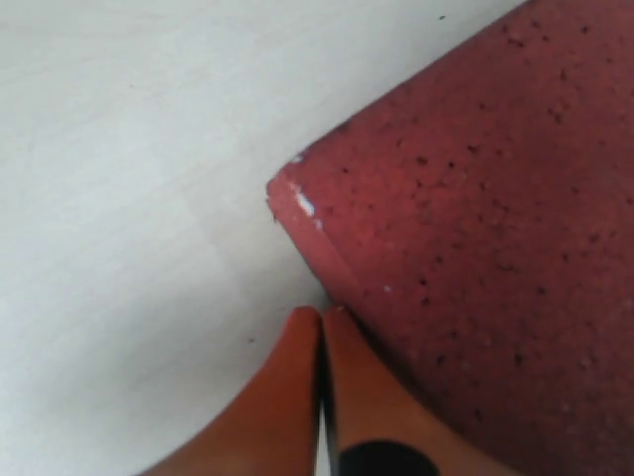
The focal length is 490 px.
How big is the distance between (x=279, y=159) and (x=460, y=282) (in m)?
0.061

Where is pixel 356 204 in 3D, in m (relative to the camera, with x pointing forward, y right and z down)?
(0.101, 0.008, -0.002)

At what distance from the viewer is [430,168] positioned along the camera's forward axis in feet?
0.336

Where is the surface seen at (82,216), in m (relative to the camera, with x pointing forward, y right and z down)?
(0.126, -0.060, 0.000)

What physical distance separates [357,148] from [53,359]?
3.60 inches

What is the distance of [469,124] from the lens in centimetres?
10.4

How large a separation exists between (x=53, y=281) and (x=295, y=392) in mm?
77

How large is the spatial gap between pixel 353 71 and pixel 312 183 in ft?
0.185

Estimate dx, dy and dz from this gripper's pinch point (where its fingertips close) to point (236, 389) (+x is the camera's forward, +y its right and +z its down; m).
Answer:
(0.012, -0.023, 0.015)

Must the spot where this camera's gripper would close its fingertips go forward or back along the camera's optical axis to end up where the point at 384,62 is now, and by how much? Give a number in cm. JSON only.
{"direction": "forward", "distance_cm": 2.6}

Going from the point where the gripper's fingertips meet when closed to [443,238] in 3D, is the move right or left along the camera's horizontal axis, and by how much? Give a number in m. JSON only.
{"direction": "right", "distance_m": 0.025}

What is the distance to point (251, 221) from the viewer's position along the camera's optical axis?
5.30 inches

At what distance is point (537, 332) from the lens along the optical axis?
0.340 feet

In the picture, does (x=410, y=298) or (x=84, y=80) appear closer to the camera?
(x=410, y=298)

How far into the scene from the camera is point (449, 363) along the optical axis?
0.101 metres

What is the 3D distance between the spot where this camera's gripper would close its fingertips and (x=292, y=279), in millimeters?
23

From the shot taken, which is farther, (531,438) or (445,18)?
(445,18)

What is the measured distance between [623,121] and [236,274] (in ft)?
0.327

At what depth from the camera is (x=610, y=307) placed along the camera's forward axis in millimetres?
106

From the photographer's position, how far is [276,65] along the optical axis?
139 millimetres

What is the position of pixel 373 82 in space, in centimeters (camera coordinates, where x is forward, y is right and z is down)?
(14.5, 1.7, -3.9)

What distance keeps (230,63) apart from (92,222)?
0.185 ft

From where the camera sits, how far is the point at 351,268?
10.1 centimetres

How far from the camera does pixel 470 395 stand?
4.00 inches

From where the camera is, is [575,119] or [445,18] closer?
[575,119]
